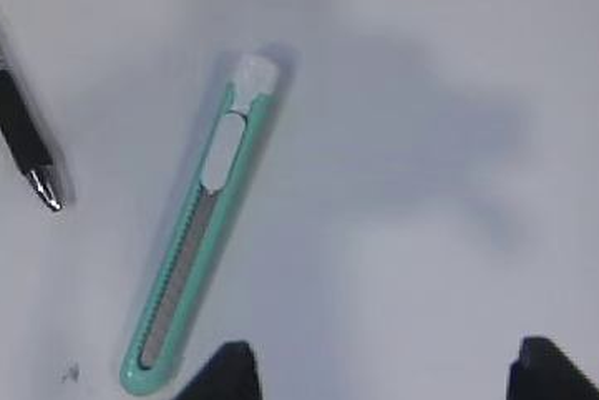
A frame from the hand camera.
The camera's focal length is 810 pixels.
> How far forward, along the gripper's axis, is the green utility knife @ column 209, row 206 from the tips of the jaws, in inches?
roughly 6.4 in
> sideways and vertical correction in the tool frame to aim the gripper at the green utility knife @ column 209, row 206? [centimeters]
5.8 cm to the left, 5.1 cm down
